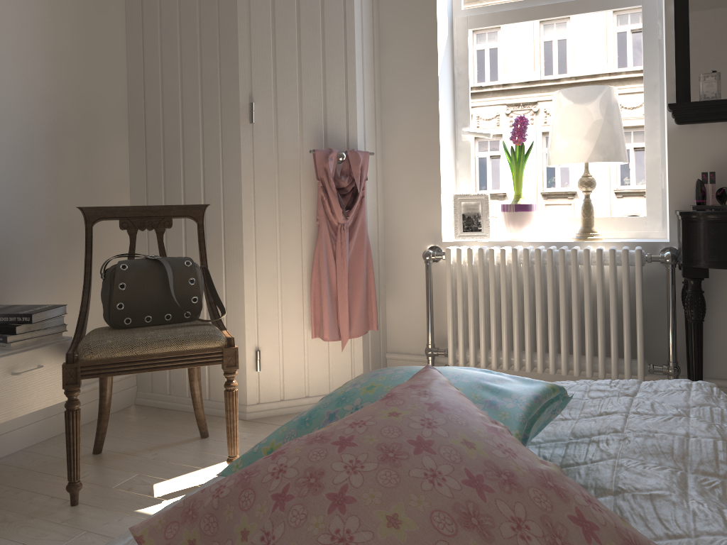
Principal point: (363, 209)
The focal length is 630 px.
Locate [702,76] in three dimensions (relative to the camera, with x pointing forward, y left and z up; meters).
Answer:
(2.43, -1.31, 0.52)

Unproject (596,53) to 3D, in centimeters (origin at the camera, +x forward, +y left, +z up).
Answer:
(286, -107, 71)

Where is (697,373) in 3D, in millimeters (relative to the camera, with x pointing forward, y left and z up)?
(2200, -1173, -577)

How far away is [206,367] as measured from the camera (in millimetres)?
2676

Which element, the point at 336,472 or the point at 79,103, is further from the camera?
the point at 79,103

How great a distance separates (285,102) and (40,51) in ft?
3.16

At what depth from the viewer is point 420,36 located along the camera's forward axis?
2.94 m

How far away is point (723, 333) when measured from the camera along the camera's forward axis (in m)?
2.45

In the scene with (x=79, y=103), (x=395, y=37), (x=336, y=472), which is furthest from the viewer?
(x=395, y=37)

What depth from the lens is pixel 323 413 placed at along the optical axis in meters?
0.80

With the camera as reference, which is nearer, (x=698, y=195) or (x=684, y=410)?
(x=684, y=410)

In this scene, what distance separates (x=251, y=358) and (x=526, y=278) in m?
1.19

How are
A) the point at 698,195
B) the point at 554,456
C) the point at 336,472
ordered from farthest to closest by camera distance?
the point at 698,195, the point at 554,456, the point at 336,472

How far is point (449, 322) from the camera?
8.97 feet

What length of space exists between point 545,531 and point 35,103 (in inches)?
97.0

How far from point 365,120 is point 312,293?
32.2 inches

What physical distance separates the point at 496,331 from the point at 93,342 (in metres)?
1.58

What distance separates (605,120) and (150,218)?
1.87m

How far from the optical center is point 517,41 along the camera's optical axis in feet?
9.86

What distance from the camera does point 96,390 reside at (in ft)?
8.63

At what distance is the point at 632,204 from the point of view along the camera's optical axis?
2.81 metres

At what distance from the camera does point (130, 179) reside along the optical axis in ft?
9.29

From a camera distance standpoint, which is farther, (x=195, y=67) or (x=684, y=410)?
(x=195, y=67)
